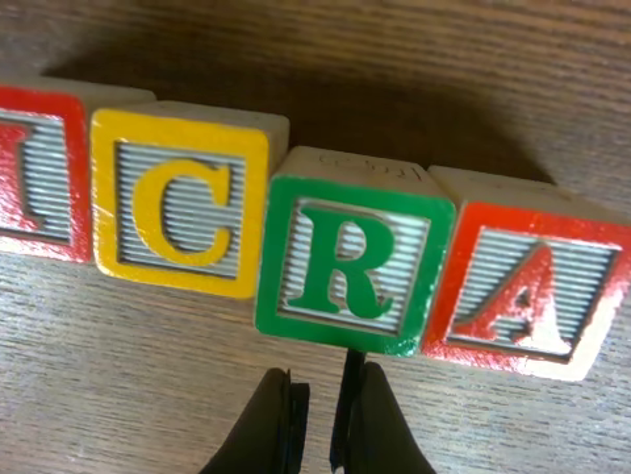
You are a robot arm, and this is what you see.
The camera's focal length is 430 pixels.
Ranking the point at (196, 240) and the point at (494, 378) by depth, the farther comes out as the point at (494, 378).
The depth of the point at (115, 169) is 7 cm.
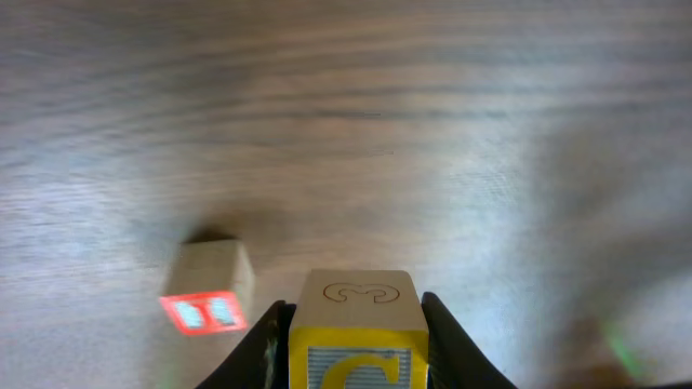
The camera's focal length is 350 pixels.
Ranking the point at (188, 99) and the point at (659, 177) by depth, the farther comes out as the point at (659, 177).
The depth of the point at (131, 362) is 23 cm.
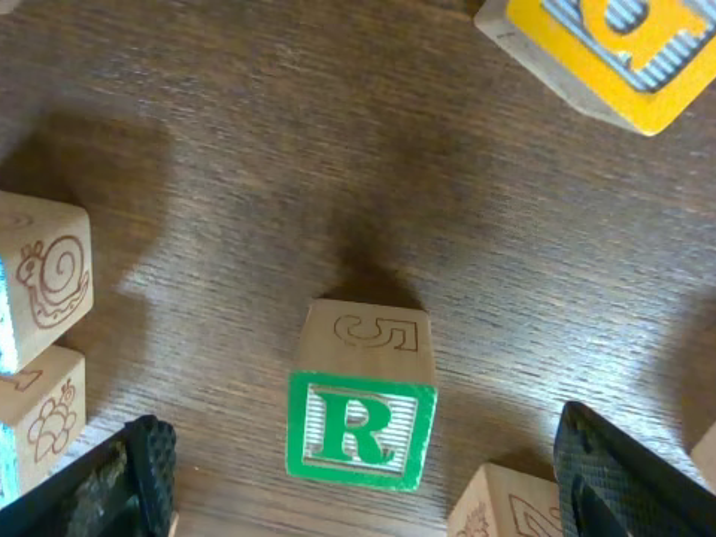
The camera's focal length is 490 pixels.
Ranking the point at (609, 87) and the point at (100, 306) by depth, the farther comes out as the point at (100, 306).
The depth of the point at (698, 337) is 12 cm.
